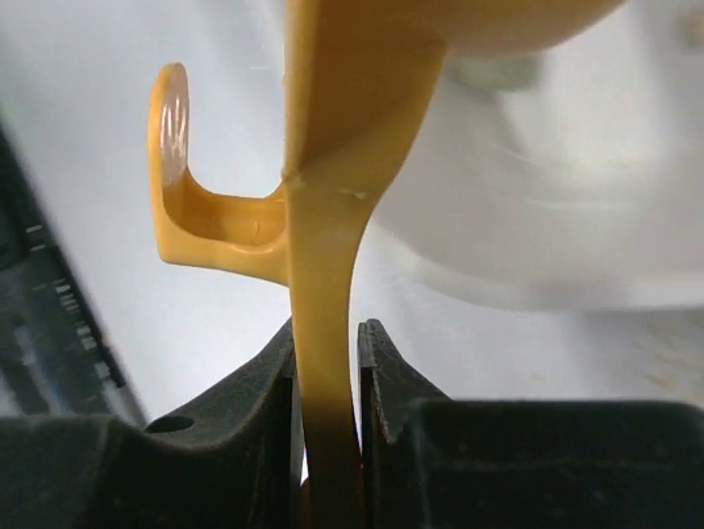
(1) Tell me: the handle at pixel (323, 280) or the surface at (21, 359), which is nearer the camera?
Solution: handle at pixel (323, 280)
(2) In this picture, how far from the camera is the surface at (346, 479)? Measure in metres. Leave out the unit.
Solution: 0.094
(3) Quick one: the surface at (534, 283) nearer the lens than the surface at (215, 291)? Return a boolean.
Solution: True
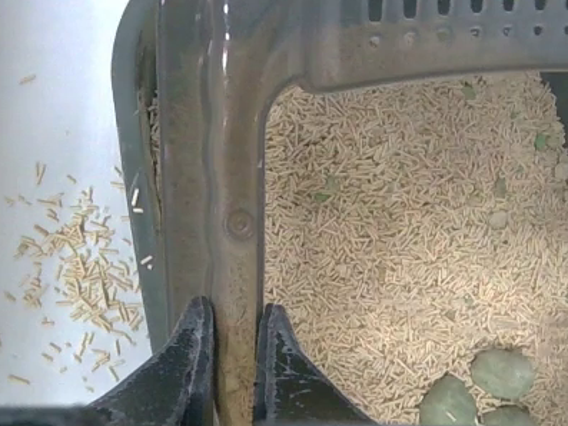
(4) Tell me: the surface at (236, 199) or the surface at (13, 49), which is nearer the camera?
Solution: surface at (236, 199)
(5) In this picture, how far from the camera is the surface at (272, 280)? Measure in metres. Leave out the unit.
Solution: 0.281
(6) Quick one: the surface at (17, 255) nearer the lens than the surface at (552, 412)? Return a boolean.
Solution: True
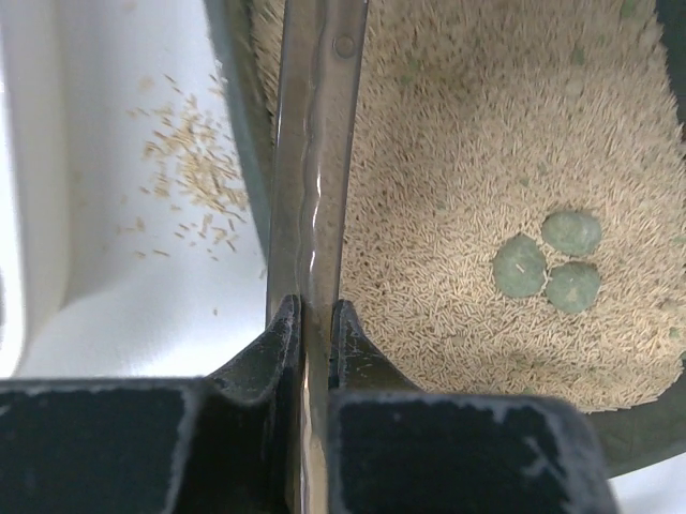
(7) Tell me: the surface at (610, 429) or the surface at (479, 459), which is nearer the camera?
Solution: surface at (479, 459)
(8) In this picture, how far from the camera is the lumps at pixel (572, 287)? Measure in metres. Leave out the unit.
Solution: 0.245
